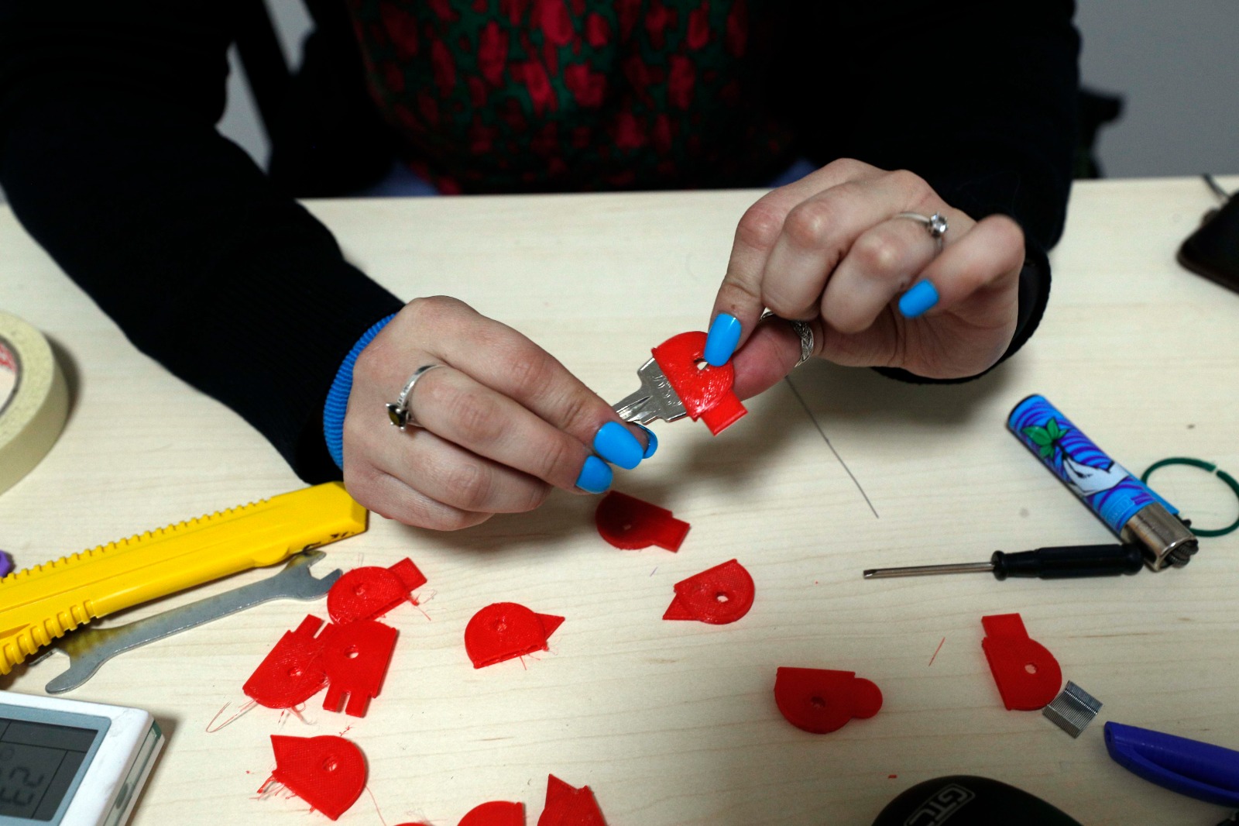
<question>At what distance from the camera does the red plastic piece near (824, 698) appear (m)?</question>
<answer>The camera is 0.319 meters from the red plastic piece near (824, 698).</answer>
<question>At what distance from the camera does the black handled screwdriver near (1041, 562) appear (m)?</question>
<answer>The camera is 0.348 meters from the black handled screwdriver near (1041, 562).</answer>
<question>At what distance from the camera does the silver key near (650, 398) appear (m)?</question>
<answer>The camera is 0.356 meters from the silver key near (650, 398).</answer>
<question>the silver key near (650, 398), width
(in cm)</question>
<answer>Approximately 2.4 centimeters.</answer>
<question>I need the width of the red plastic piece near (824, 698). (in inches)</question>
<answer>It measures about 0.9 inches.</answer>
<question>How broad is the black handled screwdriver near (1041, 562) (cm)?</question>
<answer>1.1 centimeters</answer>
